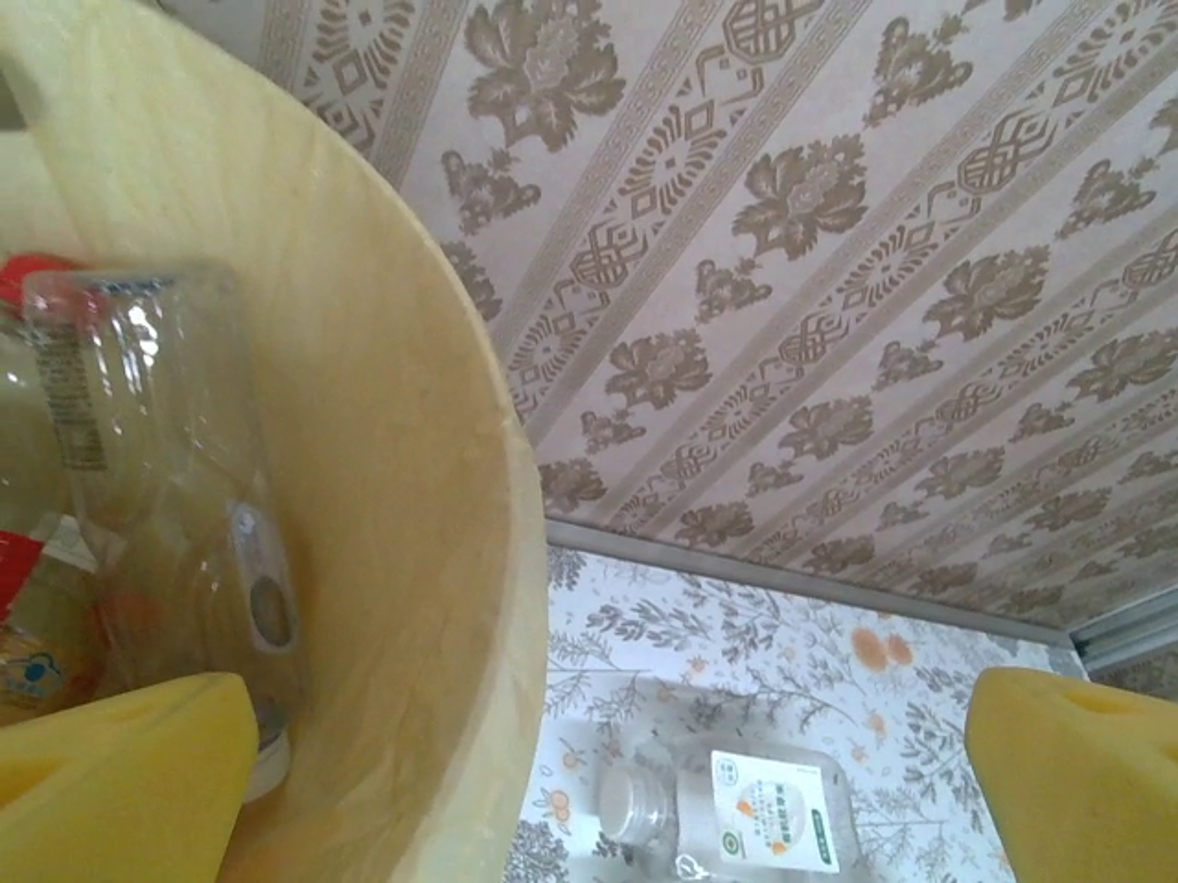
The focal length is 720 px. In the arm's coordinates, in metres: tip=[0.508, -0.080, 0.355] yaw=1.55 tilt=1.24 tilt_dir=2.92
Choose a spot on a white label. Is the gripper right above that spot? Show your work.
White label: at (770, 801)
Going straight down, the gripper lands at: (502, 781)
Error right in the picture ≈ 0.268 m
Error up in the picture ≈ 0.091 m, after correcting for the viewing angle (in raw pixels, the point is below the landing spot)
Picture right, in the arm's axes = (cos(yaw), sin(yaw)) = (cos(1.55), sin(1.55)) = (0.021, 1.000)
Picture up, in the arm's axes = (-sin(yaw), cos(yaw)) = (-1.000, 0.021)
Move = error right × picture right + error up × picture up = 0.268 × (0.021, 1.000) + 0.091 × (-1.000, 0.021) = (-0.085, 0.270) m
Goal = tip + move = (0.508, -0.080) + (-0.085, 0.270) = (0.423, 0.190) m
Length of the move = √((-0.085)² + 0.270²) = 0.283 m
Lined up (within 0.02 m)? 0.283 ≥ 0.02, so no
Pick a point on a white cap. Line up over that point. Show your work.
White cap: at (632, 799)
Going straight down, the gripper lands at: (502, 781)
Error right in the picture ≈ 0.175 m
Error up in the picture ≈ 0.082 m, after correcting for the viewing angle (in raw pixels, the point is below the landing spot)
Picture right, in the arm's axes = (cos(yaw), sin(yaw)) = (cos(1.55), sin(1.55)) = (0.021, 1.000)
Picture up, in the arm's axes = (-sin(yaw), cos(yaw)) = (-1.000, 0.021)
Move = error right × picture right + error up × picture up = 0.175 × (0.021, 1.000) + 0.082 × (-1.000, 0.021) = (-0.078, 0.177) m
Goal = tip + move = (0.508, -0.080) + (-0.078, 0.177) = (0.430, 0.097) m
Length of the move = √((-0.078)² + 0.177²) = 0.193 m
Lined up before moving (within 0.02 m)? 0.193 ≥ 0.02, so no
